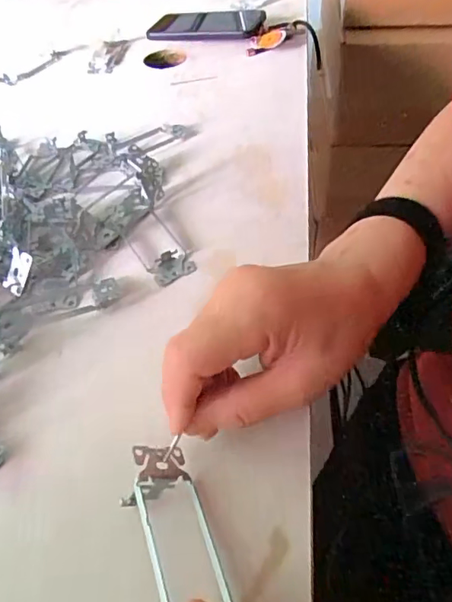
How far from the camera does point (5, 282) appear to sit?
1.239 ft

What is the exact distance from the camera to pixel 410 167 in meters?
0.330

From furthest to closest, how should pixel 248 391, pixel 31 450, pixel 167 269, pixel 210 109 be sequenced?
pixel 210 109, pixel 167 269, pixel 31 450, pixel 248 391

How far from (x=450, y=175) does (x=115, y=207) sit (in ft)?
0.890

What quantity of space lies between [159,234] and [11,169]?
0.178 m

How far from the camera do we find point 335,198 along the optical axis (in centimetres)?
103.6

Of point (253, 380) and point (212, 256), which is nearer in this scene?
point (253, 380)

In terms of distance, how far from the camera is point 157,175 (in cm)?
46.6

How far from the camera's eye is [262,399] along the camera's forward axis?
261 millimetres

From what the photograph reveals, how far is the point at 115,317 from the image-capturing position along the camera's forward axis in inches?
14.41

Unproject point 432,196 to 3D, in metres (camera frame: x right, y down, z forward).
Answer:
(0.138, -0.071, 0.321)

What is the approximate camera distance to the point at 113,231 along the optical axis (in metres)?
0.420

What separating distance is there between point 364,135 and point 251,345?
0.842 meters

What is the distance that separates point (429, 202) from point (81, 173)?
12.76 inches

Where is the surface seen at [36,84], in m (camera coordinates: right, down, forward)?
(-0.255, -0.294, 0.633)

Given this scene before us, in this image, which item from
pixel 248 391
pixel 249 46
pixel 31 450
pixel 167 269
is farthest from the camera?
pixel 249 46

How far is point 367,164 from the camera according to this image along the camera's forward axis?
99.5cm

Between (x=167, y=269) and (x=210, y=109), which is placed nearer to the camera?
(x=167, y=269)

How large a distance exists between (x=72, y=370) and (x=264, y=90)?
41.3cm

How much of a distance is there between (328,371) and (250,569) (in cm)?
10.8

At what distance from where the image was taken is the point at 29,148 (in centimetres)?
50.7

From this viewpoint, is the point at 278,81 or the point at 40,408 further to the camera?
the point at 278,81

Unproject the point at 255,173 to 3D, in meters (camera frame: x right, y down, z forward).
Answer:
(0.029, -0.131, 0.483)
